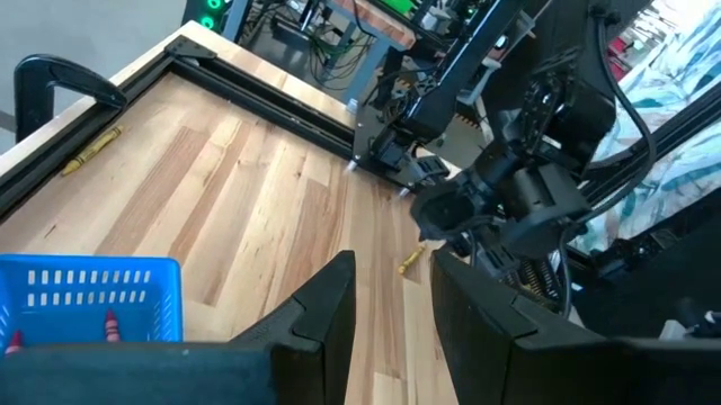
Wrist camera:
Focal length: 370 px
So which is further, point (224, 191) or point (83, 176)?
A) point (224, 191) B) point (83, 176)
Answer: A)
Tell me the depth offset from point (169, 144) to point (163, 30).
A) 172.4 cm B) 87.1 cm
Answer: A)
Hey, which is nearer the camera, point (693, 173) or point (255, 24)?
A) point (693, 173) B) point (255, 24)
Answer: A)
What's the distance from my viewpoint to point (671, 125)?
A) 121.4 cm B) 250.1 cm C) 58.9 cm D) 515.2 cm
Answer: C)
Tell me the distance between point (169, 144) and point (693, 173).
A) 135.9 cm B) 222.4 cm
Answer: B)
